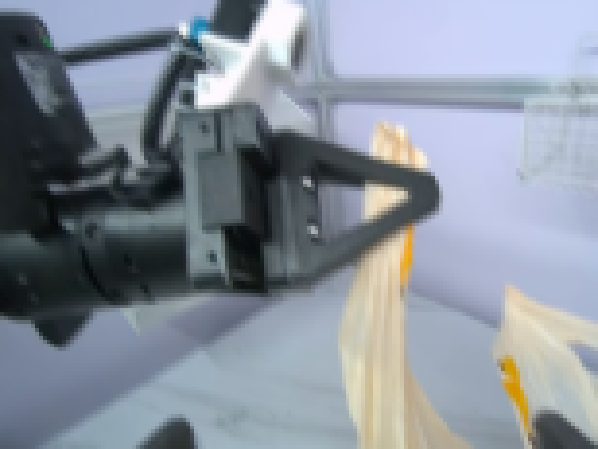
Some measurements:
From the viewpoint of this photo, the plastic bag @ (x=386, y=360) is 6.1 in away.
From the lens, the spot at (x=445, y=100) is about 22.6 in away.
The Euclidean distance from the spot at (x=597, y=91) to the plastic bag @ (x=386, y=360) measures 17.7 in.
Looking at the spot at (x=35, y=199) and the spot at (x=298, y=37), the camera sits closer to the spot at (x=35, y=199).
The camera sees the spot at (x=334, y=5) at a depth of 27.6 in.
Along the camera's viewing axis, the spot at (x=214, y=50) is 7.4 in out.
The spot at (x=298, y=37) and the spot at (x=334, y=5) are 23.7 in apart.
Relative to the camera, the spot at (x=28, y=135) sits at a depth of 6.1 in.
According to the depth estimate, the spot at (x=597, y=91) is 15.0 in from the camera.
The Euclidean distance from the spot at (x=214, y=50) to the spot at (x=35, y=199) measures 3.9 in.
